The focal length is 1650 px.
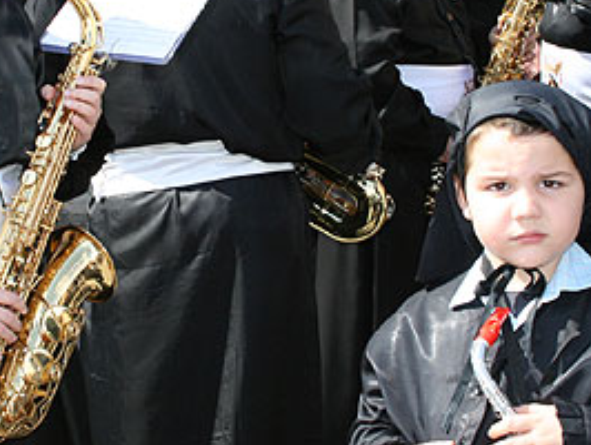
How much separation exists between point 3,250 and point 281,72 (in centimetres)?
145

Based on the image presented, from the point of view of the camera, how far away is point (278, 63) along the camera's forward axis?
4.33m

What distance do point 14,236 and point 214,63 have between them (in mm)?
1277

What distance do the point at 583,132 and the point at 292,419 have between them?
171 cm

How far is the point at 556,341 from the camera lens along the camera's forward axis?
285 centimetres

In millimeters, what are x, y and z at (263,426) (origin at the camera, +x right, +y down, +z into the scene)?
(-84, 522, 4300)

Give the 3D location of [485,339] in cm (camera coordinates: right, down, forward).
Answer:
(31, 19, 273)

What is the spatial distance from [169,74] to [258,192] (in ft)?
1.30

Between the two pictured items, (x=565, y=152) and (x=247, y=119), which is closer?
(x=565, y=152)

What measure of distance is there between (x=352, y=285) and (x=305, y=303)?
1470 millimetres

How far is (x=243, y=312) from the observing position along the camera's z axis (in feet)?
14.0

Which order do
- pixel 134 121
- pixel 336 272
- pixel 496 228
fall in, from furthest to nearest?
pixel 336 272
pixel 134 121
pixel 496 228

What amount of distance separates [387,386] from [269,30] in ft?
5.21

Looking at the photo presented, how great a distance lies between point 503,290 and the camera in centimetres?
291

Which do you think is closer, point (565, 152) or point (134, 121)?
point (565, 152)

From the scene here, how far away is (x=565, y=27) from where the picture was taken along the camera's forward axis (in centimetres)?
597

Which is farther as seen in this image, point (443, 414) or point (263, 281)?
point (263, 281)

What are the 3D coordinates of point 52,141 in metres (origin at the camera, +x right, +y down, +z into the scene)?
(-0.48, -0.16, 3.21)

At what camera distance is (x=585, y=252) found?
295 cm

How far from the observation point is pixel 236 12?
14.0 feet

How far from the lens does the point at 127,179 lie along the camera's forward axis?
14.3 ft

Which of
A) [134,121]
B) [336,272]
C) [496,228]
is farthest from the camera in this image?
[336,272]

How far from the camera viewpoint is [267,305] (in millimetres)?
4306
